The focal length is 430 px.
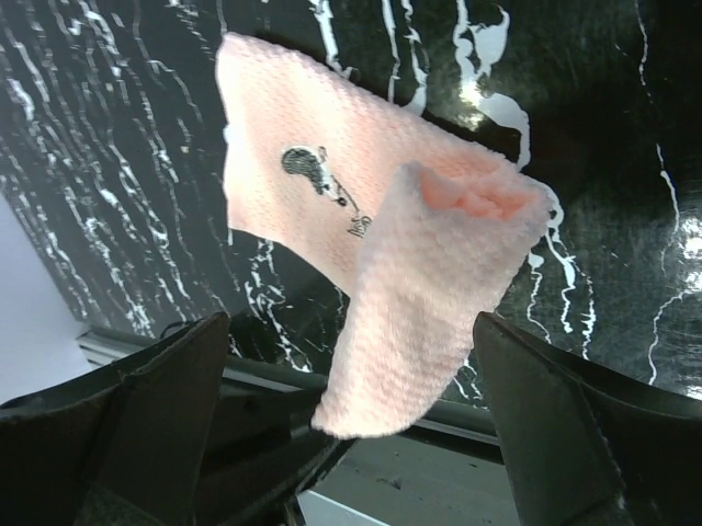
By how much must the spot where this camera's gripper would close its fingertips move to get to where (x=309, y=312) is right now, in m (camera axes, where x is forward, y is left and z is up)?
(0.173, 0.032, -0.014)

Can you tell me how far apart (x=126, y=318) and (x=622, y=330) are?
54.5cm

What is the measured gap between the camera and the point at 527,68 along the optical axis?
0.17m

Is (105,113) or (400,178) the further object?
(105,113)

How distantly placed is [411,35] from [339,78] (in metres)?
0.04

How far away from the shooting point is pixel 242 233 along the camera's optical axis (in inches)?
12.80

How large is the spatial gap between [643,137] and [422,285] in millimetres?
99

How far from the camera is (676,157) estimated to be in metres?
0.15

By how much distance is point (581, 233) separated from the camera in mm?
186

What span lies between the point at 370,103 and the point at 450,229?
0.294ft

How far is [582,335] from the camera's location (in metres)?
0.21

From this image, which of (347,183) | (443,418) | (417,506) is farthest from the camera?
(417,506)

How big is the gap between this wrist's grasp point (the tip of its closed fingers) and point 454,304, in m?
0.04

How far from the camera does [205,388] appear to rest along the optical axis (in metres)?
0.13

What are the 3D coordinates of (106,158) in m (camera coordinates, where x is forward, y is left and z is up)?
(0.392, 0.229, 0.101)

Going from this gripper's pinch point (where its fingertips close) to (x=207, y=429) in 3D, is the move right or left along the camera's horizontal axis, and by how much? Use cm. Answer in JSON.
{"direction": "left", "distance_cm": 4.3}

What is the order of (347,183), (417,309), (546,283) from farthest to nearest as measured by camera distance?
(347,183), (546,283), (417,309)

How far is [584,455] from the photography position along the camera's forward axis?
0.08 meters

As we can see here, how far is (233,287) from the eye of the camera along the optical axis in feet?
1.21

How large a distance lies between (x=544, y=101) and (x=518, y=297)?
9.4 cm

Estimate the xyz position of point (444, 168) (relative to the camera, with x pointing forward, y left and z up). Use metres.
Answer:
(0.199, -0.041, 0.046)

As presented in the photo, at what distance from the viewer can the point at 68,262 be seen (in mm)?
576

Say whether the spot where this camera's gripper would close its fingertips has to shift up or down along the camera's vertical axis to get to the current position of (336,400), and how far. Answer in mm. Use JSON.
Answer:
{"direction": "down", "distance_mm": 38}

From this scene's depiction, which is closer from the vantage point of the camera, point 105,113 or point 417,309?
point 417,309

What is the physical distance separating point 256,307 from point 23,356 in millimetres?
536

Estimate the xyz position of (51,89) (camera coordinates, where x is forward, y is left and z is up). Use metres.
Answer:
(0.395, 0.283, 0.166)

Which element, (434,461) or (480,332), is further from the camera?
(434,461)
